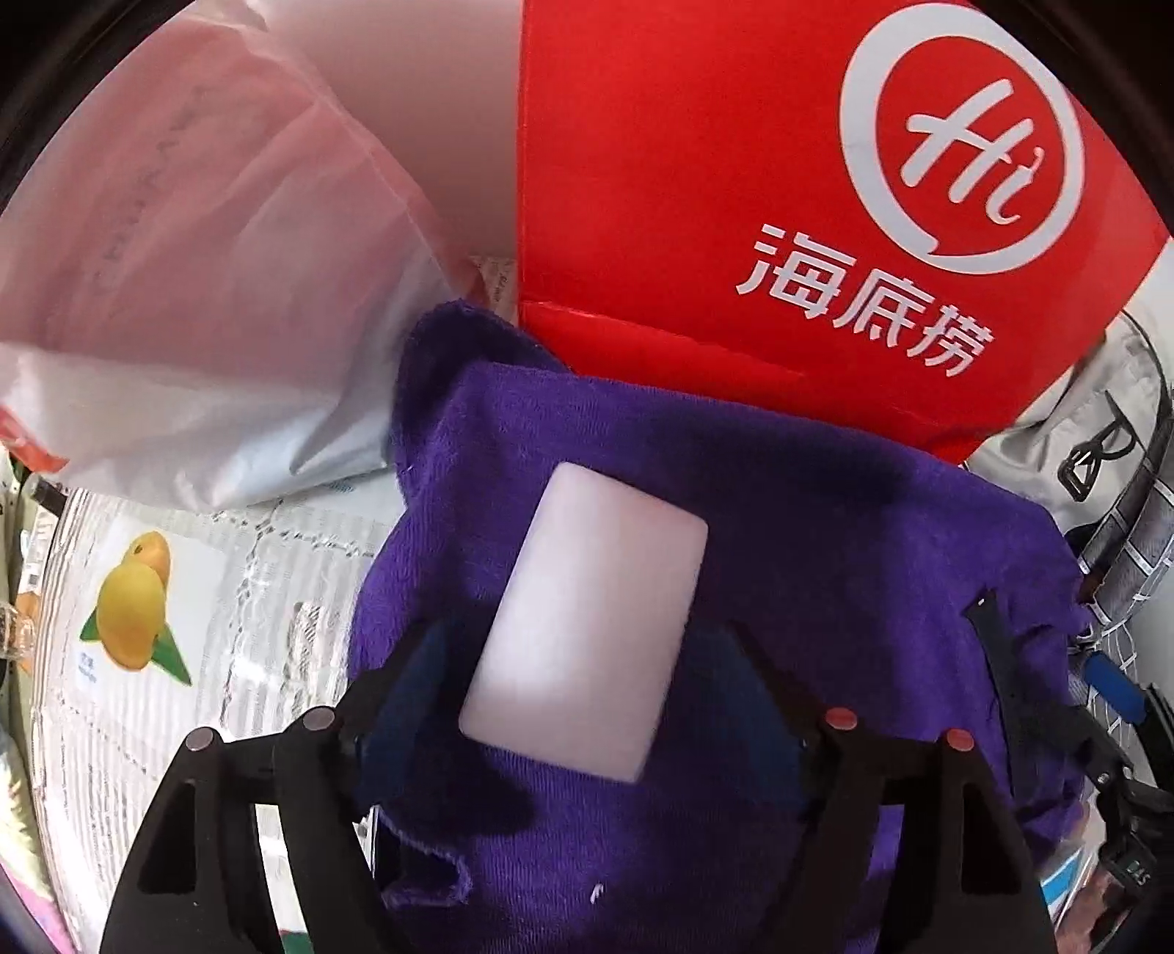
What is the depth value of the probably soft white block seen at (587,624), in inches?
4.4 inches

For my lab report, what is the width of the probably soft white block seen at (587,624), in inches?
1.9 inches

